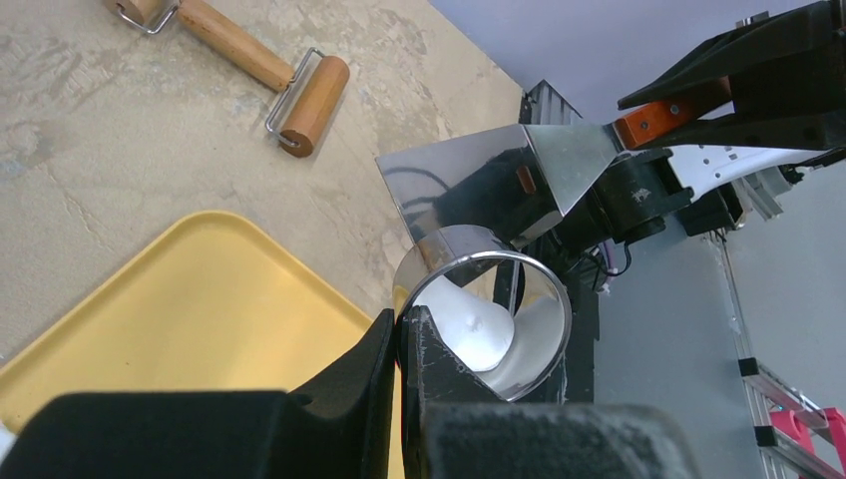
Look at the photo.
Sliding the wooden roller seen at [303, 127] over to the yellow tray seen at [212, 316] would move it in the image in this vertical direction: down.
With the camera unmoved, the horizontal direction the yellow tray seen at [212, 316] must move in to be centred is right.
